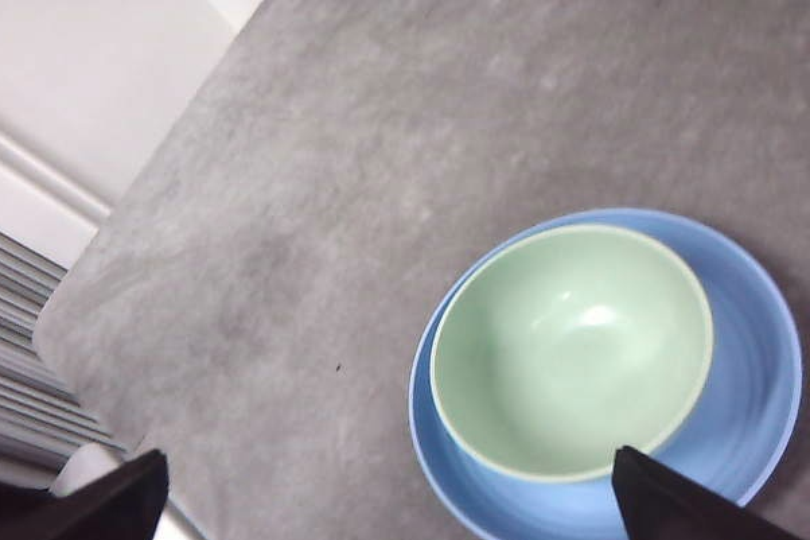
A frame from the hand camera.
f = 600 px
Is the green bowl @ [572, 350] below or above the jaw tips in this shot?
above
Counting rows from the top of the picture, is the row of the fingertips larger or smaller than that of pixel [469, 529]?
smaller
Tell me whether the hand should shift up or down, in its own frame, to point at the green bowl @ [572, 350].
down
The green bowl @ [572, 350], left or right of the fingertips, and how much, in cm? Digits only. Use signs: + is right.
10.4
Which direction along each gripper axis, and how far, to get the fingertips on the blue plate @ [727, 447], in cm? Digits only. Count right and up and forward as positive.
15.7, -8.7, 14.1
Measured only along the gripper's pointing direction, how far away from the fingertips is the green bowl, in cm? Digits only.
21.3
